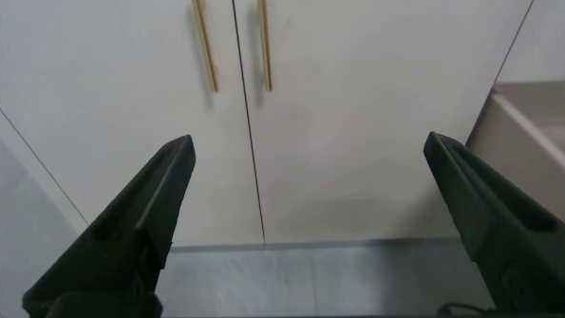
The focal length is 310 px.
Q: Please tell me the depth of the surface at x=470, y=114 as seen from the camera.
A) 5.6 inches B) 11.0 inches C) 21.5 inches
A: C) 21.5 inches
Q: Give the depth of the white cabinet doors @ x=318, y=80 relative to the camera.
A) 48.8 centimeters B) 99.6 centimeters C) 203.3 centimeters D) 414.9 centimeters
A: A) 48.8 centimeters
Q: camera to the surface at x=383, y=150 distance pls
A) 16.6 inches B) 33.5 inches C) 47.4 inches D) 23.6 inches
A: D) 23.6 inches
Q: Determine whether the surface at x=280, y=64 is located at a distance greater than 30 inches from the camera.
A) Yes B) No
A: B) No
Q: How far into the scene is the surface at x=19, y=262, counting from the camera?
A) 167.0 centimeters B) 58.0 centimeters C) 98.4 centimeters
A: B) 58.0 centimeters
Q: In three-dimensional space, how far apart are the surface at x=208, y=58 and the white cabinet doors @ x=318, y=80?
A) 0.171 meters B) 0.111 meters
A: A) 0.171 meters
